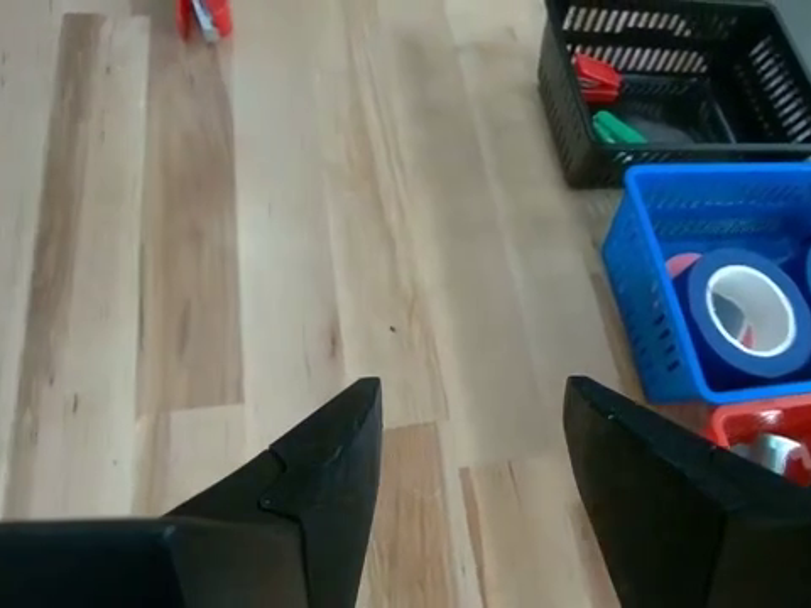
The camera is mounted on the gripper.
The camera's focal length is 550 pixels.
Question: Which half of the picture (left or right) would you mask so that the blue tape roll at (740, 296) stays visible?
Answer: Left

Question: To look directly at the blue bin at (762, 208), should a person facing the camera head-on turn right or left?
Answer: Left

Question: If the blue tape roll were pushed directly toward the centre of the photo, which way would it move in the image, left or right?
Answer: Left

